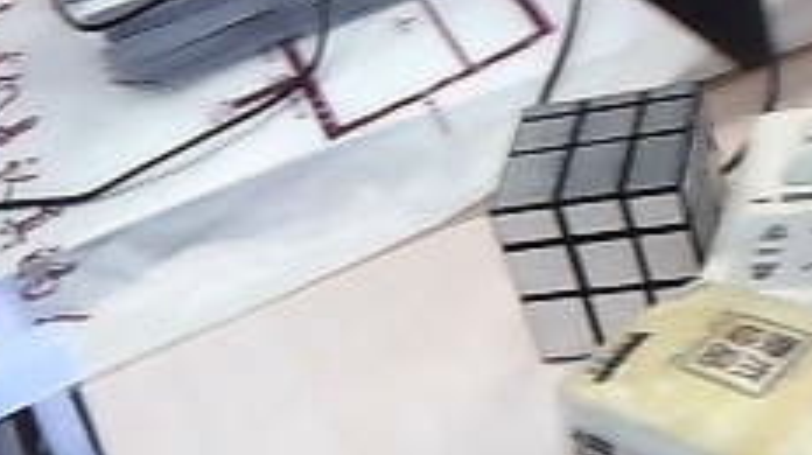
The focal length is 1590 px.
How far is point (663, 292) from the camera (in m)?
0.46
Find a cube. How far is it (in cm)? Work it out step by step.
Pixel: (603, 204)
Endpoints: (502, 242), (719, 202)
Size in pixels = √((719 − 502)² + (242 − 202)²) = 221 px
True size ≈ 6.3 cm
Depth = focal length × true size ÷ size in pixels = 1590 × 6.3 ÷ 221 = 45.3 cm
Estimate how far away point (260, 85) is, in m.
0.63
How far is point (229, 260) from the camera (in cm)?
57.5
